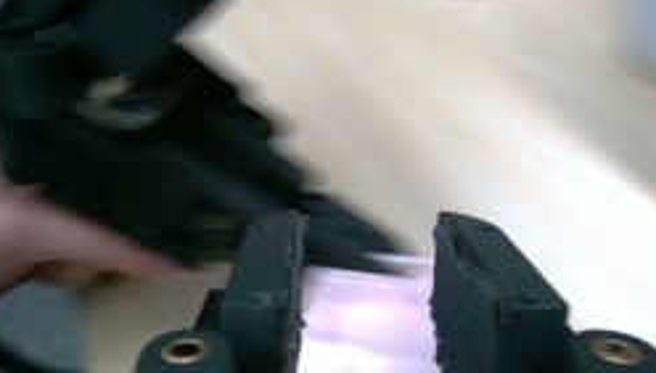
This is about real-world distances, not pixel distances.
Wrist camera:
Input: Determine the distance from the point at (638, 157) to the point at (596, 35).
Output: It's about 7.6 cm.
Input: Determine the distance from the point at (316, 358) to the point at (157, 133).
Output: It's about 8.9 cm.
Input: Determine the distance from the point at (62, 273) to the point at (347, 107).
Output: It's about 14.8 cm.
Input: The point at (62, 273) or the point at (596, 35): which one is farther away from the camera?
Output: I think the point at (596, 35).
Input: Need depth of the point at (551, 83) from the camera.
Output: 25.6 cm from the camera.
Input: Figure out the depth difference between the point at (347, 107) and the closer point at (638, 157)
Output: Something like 6.4 cm.
